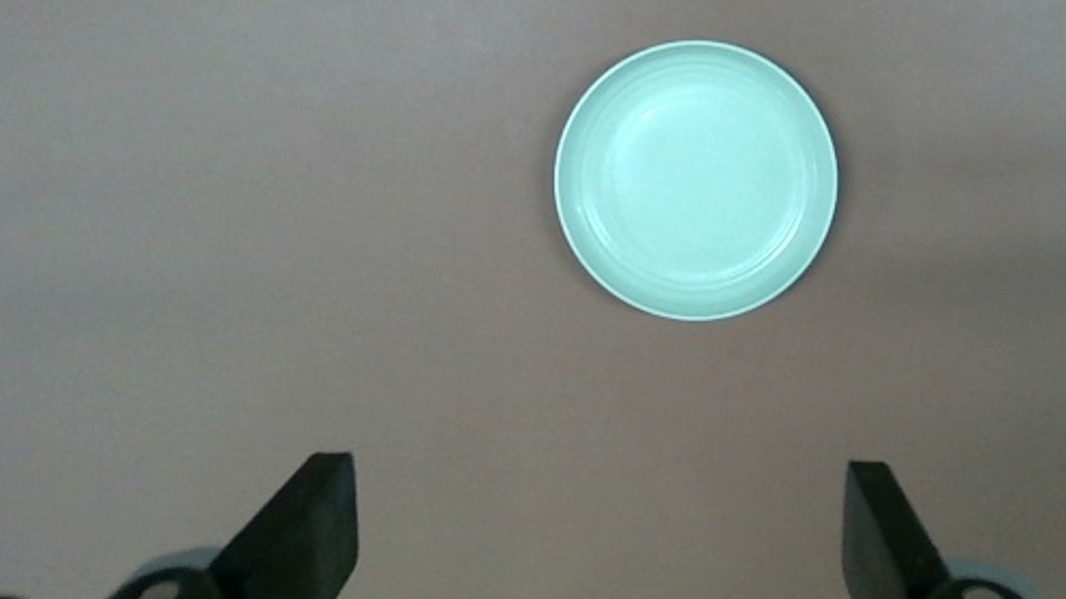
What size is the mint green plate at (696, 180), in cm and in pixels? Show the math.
Real size: about 20.1 cm
Edges: (553, 180), (838, 180)
Apparent size = 838 - 553 = 285 px
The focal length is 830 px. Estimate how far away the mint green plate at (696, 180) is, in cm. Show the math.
Distance from the camera = focal length * real size / apparent size = 830 * 20.1 / 285 = 58.5 cm
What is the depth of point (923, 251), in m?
0.61
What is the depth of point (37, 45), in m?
0.62
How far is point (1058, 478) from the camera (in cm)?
63.6
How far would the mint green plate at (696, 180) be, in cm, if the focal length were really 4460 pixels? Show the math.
Distance from the camera = focal length * real size / apparent size = 4460 * 20.1 / 285 = 314.5 cm
